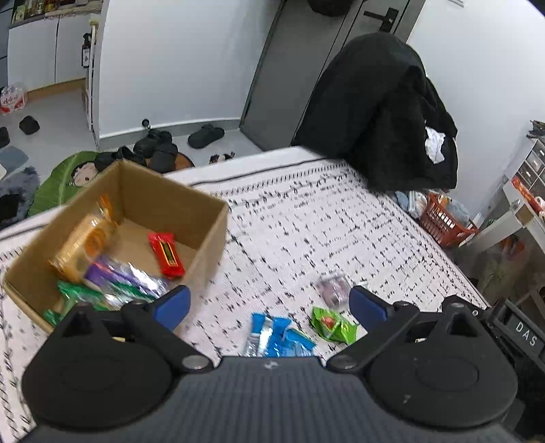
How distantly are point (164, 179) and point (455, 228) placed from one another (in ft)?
1.923

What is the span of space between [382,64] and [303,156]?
28.1 cm

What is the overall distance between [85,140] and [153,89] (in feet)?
1.577

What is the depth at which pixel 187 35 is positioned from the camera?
3.001 ft

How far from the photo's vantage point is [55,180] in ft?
2.695

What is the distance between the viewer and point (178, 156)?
1.191 meters

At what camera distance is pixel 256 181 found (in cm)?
45.4

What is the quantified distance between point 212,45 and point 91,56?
2.172 feet

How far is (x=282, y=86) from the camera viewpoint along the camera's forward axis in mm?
1244

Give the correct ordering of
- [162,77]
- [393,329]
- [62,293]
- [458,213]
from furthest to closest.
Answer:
[162,77], [458,213], [62,293], [393,329]

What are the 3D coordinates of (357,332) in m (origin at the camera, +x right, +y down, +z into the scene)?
(0.112, 0.135, 0.293)

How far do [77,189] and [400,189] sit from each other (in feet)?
3.848

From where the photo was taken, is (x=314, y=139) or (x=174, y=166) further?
(x=174, y=166)

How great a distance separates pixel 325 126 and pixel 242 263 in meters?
0.387

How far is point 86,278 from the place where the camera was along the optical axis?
21.4 centimetres

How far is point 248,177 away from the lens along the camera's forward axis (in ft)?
1.485

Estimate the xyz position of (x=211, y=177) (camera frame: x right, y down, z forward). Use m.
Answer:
(-0.100, -0.085, 0.422)

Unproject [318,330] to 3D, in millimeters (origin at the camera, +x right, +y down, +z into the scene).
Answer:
(57, 122, 280)

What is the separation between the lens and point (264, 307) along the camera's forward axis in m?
0.292

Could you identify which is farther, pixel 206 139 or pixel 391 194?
pixel 206 139

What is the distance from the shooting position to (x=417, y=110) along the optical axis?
48.0cm

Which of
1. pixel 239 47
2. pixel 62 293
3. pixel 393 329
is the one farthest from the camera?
pixel 239 47
